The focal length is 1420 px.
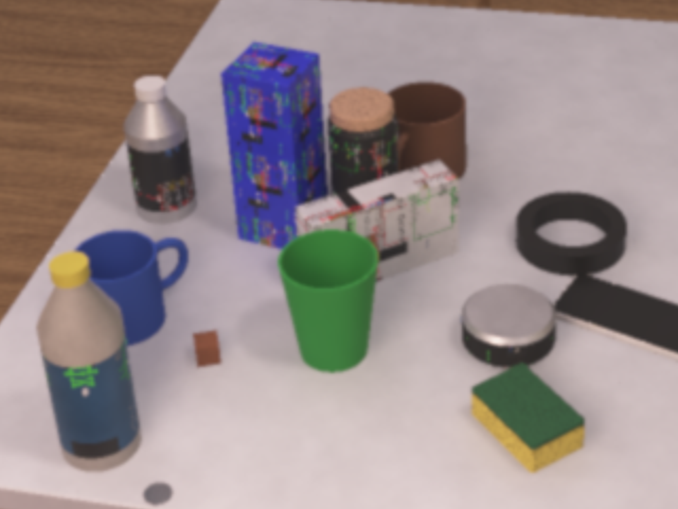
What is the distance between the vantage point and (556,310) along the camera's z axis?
1.318m

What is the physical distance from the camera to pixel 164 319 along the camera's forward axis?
134.6 cm

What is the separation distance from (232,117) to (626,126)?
48.0cm

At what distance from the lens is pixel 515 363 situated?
1.261 metres

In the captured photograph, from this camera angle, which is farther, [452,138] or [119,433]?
[452,138]

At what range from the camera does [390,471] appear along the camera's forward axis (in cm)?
118.0

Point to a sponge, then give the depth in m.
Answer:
(528, 416), 1.176 m

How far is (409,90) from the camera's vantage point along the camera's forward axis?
152.3cm

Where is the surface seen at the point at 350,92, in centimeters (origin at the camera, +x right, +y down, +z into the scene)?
(1.1, -16.0, 139.4)

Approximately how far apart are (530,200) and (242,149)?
297mm

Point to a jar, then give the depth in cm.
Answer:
(361,138), 136.2 cm

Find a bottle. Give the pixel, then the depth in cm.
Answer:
(159, 155), 142.4 cm

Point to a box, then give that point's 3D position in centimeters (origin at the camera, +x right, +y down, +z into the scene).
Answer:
[274, 138], at (-6.1, -11.0, 134.7)

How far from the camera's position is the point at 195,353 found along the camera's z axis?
4.213 ft

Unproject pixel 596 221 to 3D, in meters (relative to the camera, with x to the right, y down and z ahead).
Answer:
(0.259, -0.033, 1.427)

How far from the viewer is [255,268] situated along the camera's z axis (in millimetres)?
1407

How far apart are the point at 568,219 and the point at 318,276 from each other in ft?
0.974

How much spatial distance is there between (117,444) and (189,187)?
359 millimetres

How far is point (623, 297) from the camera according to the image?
4.355 feet
